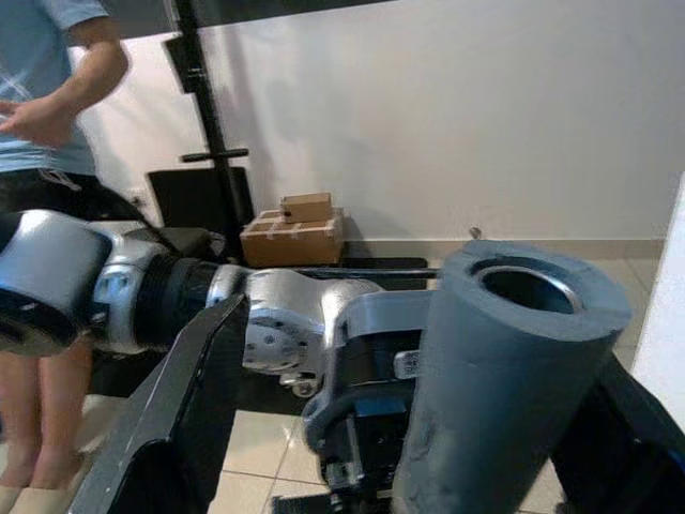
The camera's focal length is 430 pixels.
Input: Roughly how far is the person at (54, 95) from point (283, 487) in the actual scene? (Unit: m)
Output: 0.973 m
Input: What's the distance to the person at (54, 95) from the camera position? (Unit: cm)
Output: 89.9 cm
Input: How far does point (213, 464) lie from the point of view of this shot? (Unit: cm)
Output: 7.9 cm
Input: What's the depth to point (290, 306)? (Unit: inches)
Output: 10.0 in
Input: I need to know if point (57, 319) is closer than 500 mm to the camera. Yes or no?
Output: yes
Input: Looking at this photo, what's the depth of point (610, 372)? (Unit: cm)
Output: 7.2 cm
